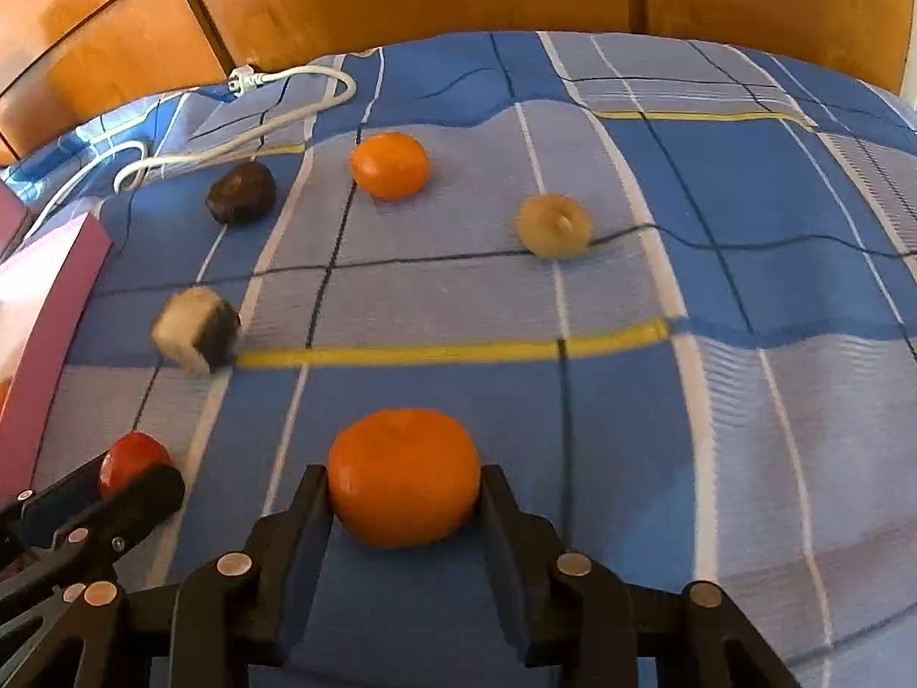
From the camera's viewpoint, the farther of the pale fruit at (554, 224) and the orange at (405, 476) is the pale fruit.
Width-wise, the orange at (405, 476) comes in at 4 centimeters.
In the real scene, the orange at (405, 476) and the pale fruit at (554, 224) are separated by 11 centimeters, point to point.
